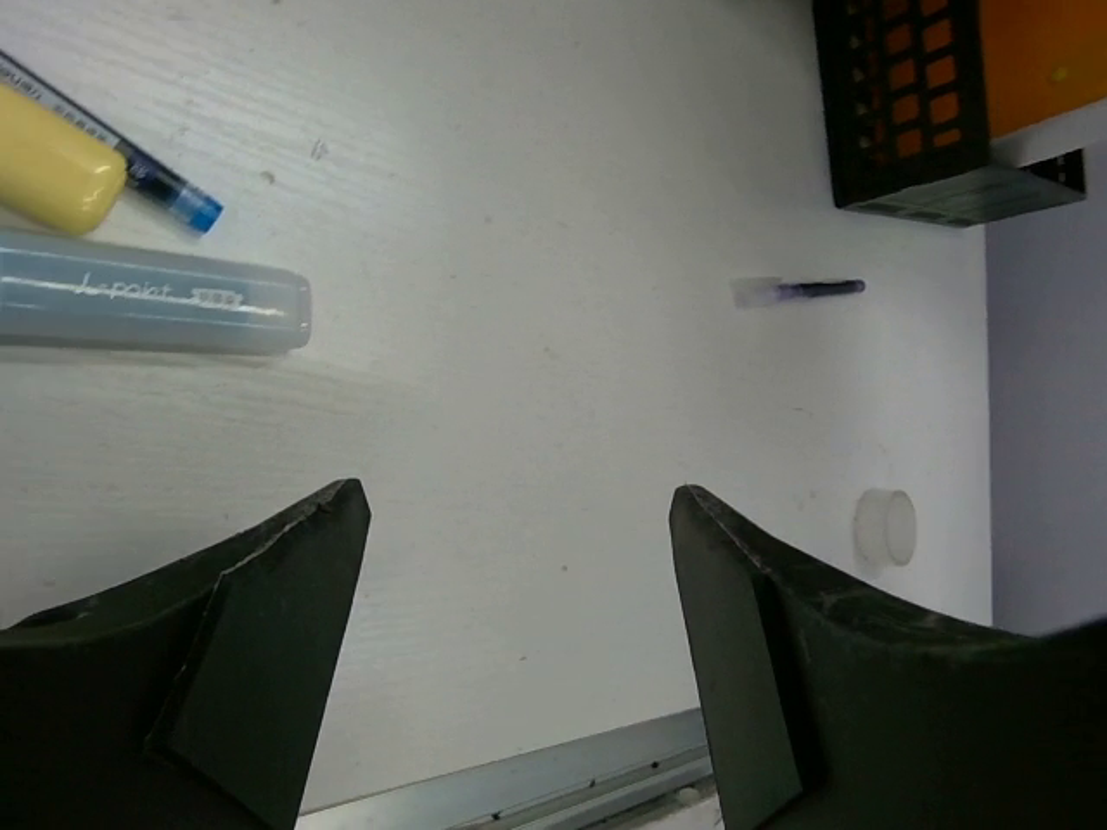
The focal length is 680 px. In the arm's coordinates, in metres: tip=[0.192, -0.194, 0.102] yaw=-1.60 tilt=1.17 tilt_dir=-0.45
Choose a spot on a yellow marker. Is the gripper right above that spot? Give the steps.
Yellow marker: at (52, 165)
Going straight down, the gripper lands at: (333, 497)
Offset right in the picture ≈ -0.081 m
Offset up in the picture ≈ 0.076 m
Picture right, in the arm's axes = (cos(yaw), sin(yaw)) = (cos(-1.60), sin(-1.60)) = (-0.029, -1.000)
Picture up, in the arm's axes = (-sin(yaw), cos(yaw)) = (1.000, -0.029)
Move = offset right × picture right + offset up × picture up = -0.081 × (-0.029, -1.000) + 0.076 × (1.000, -0.029) = (0.078, 0.079) m
Target = tip + move = (0.192, -0.194) + (0.078, 0.079) = (0.270, -0.115) m
Distance to move = √(0.078² + 0.079²) = 0.111 m
Lined up (within 0.02 m)? 0.111 ≥ 0.02, so no
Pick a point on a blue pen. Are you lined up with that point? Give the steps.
Blue pen: at (165, 192)
Going straight down, the gripper lands at: (333, 497)
Offset right in the picture ≈ -0.055 m
Offset up in the picture ≈ 0.079 m
Picture right, in the arm's axes = (cos(yaw), sin(yaw)) = (cos(-1.60), sin(-1.60)) = (-0.029, -1.000)
Picture up, in the arm's axes = (-sin(yaw), cos(yaw)) = (1.000, -0.029)
Move = offset right × picture right + offset up × picture up = -0.055 × (-0.029, -1.000) + 0.079 × (1.000, -0.029) = (0.081, 0.053) m
Target = tip + move = (0.192, -0.194) + (0.081, 0.053) = (0.273, -0.141) m
Distance to move = √(0.081² + 0.053²) = 0.097 m
Lined up (within 0.02 m)? 0.097 ≥ 0.02, so no
